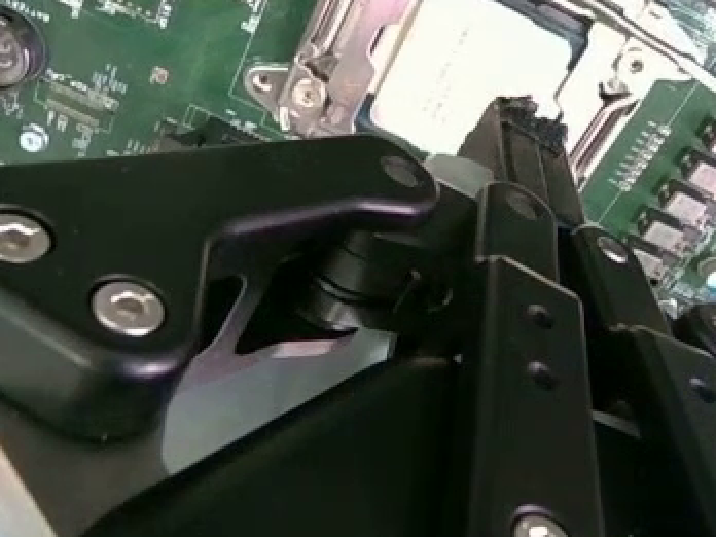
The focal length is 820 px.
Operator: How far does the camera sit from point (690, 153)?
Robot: Around 20.8 cm
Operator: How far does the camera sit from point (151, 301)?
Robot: Around 7.8 cm
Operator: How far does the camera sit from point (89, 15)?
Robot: Around 21.3 cm
